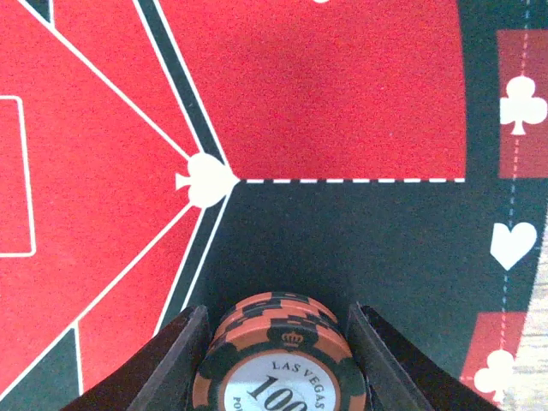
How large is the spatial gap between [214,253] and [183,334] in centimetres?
2.8

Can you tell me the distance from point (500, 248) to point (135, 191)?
4.37 inches

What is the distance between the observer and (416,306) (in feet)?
0.336

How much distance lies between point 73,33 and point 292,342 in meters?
0.099

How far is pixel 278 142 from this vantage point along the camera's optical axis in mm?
96

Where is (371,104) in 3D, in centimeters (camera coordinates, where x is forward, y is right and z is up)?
(9.6, 2.8, 2.9)

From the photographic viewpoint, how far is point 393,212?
0.099 m

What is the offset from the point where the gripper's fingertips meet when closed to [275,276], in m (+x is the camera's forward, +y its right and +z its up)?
(0.005, -0.001, 0.013)

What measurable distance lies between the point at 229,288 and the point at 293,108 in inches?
2.21

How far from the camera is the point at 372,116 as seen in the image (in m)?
0.096

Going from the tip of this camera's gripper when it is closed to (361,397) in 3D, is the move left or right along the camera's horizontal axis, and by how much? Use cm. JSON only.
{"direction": "right", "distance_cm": 2.0}

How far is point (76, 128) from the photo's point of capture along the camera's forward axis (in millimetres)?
94

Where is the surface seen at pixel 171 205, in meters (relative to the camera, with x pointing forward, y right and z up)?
(0.097, -0.029, 0.000)

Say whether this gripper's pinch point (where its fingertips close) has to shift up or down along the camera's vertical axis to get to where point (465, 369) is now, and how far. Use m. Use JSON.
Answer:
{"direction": "down", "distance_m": 0.018}

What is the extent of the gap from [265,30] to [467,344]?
0.113 metres

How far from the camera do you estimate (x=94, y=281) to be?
9.9cm

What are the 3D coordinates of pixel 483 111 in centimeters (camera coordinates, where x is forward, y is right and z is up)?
(9.7, 6.2, 2.7)

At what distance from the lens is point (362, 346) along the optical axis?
0.261 feet

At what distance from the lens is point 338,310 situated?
4.00 inches

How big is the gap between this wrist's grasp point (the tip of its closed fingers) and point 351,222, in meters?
0.037

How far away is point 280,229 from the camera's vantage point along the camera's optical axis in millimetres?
99

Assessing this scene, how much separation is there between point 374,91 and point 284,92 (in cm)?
2.6
